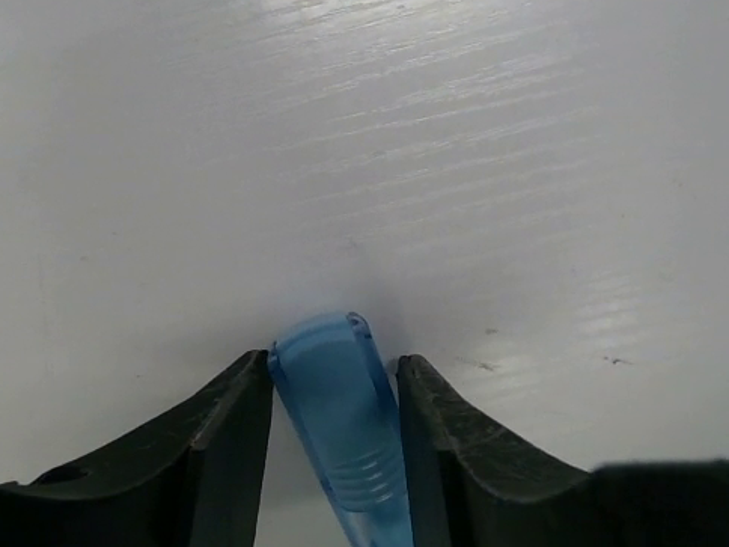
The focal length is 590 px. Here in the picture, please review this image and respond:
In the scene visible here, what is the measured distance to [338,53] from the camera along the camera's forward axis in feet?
0.445

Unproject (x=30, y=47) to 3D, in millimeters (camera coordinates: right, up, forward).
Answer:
(-75, 51, 133)

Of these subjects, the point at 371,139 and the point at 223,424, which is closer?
the point at 223,424

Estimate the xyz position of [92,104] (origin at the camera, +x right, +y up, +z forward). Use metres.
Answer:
(-0.062, 0.039, 0.135)

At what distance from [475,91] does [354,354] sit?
67mm

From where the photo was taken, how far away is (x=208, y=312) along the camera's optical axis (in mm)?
145

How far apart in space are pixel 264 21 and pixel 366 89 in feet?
0.089

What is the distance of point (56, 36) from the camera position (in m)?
0.132

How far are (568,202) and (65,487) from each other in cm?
12.2

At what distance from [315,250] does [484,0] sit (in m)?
0.069

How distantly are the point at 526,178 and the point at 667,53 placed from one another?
0.043m

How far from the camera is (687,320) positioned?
0.151 m

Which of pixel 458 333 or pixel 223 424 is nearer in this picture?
pixel 223 424

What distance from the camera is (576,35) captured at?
0.137 meters

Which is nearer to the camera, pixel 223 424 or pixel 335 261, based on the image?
pixel 223 424

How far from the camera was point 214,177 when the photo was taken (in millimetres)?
139

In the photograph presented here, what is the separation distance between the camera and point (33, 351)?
0.145m

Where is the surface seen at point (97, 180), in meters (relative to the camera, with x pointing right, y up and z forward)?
(-0.063, 0.022, 0.138)

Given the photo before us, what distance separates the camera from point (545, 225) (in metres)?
0.145

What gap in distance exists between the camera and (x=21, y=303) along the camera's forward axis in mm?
142

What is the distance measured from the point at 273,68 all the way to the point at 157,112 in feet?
0.094
